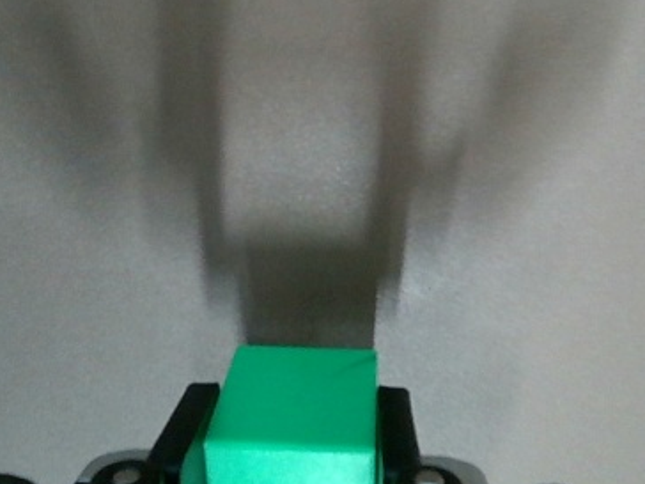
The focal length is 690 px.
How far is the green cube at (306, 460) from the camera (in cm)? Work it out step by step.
True size ≈ 3.2 cm
Edge pixels: (206, 460), (376, 460)
Apparent size = 376 − 206 = 170 px
Distance from the camera = focal length × true size / apparent size = 690 × 3.2 / 170 = 13.0 cm
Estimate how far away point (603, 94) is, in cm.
15.4
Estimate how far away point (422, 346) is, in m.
0.19
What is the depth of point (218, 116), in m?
0.16
